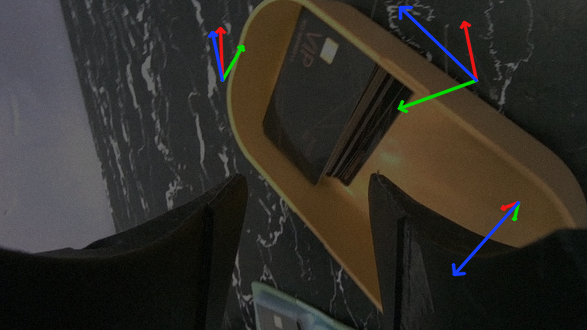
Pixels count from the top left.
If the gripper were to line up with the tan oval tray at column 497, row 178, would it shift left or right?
Right.
